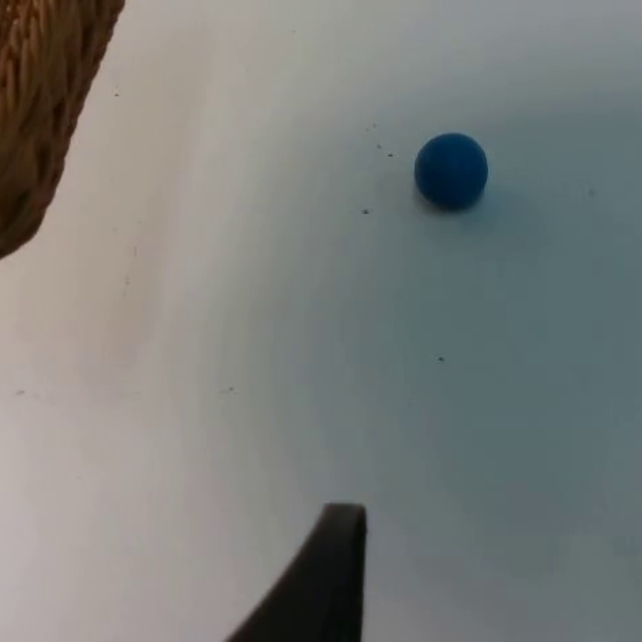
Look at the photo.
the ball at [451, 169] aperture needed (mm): 43
